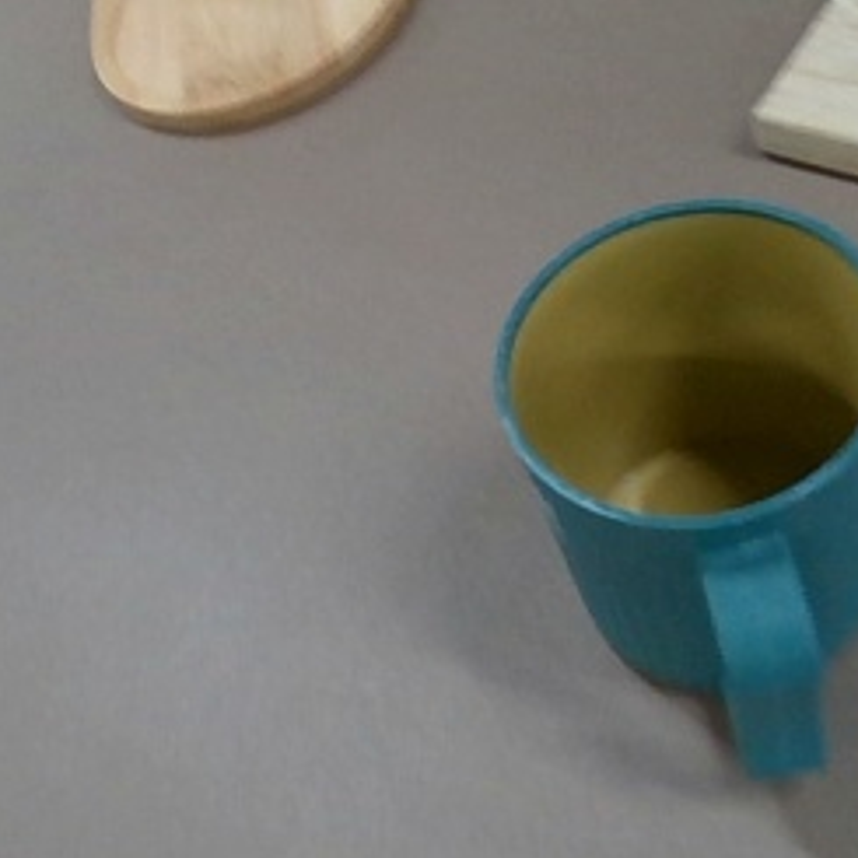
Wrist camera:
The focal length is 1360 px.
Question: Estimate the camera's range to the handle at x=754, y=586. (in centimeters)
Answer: 26.3

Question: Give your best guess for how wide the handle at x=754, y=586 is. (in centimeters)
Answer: 1.8

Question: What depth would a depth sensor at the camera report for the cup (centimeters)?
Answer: 34.2

